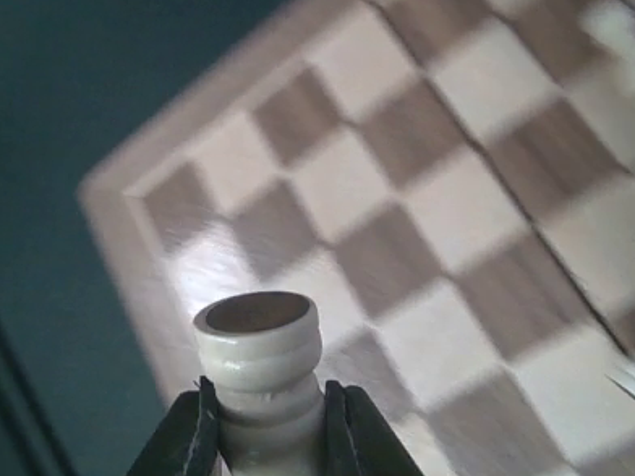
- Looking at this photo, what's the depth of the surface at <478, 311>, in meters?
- around 0.199 m
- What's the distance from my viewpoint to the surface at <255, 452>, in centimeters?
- around 8.2 cm
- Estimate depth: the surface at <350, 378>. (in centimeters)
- around 21.3 cm
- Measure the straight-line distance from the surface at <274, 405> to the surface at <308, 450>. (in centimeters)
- around 0.8 cm
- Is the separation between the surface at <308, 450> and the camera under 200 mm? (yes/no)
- yes
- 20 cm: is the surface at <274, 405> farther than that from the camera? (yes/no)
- no
